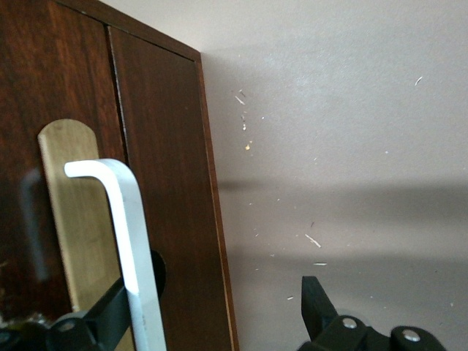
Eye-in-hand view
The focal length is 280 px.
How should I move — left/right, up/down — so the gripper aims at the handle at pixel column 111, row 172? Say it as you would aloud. five centimetres left, seven centimetres up
